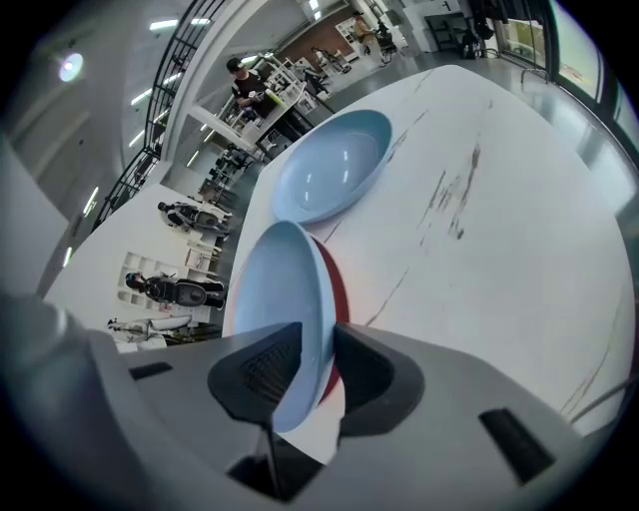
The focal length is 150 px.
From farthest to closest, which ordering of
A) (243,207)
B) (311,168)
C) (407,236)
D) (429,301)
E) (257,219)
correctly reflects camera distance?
(243,207)
(257,219)
(311,168)
(407,236)
(429,301)

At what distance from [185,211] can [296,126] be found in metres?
2.772

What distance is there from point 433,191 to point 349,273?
0.442 feet

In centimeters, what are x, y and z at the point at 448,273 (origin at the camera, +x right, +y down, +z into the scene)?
(11.6, 1.9, 10.9)

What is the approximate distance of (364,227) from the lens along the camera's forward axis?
180 mm

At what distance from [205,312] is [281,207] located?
3.233 meters

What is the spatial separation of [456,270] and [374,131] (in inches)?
9.32

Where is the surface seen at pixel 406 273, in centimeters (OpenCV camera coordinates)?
(8.6, 2.1, 13.4)

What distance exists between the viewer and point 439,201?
0.424 feet

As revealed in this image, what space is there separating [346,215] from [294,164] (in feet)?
0.709

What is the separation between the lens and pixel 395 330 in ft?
0.407

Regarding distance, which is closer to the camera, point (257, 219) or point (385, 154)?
point (385, 154)

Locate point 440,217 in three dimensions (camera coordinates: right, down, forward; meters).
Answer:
(0.123, -0.036, 0.126)

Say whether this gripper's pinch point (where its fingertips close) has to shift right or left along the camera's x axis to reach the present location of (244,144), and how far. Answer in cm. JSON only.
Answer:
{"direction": "left", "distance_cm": 202.2}

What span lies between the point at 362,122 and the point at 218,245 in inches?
159.41

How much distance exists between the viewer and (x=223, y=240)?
3.359 meters

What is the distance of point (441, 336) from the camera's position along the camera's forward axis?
9.7 cm

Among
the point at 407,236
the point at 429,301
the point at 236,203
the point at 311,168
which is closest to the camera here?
the point at 429,301

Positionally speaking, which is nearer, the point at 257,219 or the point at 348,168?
the point at 348,168

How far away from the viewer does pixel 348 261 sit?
0.591 ft

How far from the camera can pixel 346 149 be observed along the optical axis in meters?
0.250

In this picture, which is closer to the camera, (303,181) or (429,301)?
(429,301)

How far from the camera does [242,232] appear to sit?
44.1 centimetres

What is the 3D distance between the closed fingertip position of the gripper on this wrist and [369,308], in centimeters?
7.3

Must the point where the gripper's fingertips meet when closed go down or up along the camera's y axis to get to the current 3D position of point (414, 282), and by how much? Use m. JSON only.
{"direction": "up", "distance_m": 0.024}

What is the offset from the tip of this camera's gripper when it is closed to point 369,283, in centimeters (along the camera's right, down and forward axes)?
(6.3, -1.9, 4.9)

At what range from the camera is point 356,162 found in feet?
0.740
